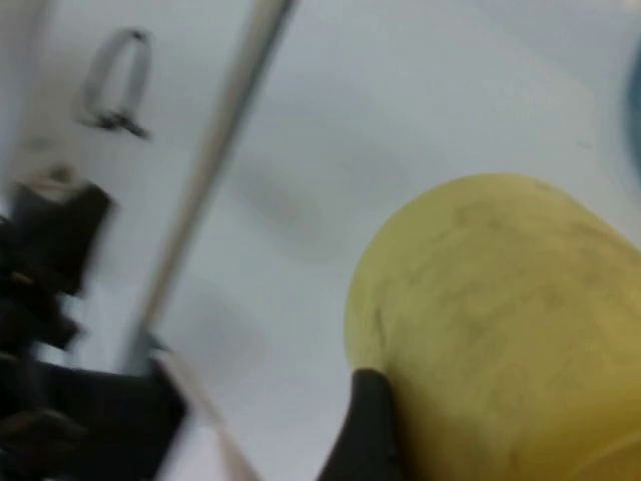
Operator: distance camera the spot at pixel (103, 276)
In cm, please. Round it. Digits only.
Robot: 75
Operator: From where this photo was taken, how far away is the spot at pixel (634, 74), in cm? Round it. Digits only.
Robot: 35
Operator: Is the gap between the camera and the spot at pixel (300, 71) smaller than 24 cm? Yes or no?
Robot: No.
